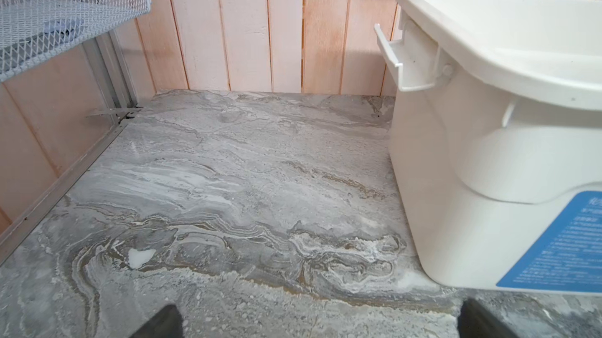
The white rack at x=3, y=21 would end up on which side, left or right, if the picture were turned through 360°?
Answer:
left
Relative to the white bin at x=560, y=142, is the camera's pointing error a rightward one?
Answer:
no
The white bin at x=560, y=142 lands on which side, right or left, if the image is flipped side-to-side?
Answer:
left
